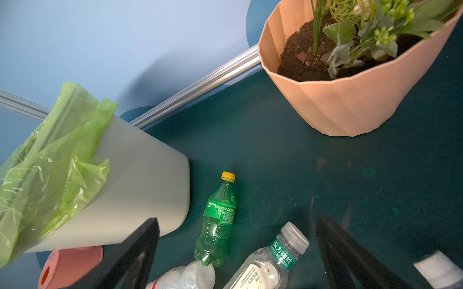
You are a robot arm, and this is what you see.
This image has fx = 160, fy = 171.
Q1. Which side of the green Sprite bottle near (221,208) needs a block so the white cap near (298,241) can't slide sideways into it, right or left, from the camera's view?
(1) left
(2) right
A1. (2)

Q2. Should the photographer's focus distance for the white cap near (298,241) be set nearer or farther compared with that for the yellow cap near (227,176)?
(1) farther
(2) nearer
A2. (2)

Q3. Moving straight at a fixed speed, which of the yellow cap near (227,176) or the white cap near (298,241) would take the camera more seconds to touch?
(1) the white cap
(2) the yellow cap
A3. (2)

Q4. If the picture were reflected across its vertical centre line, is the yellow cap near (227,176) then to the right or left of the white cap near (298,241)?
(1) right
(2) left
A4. (1)

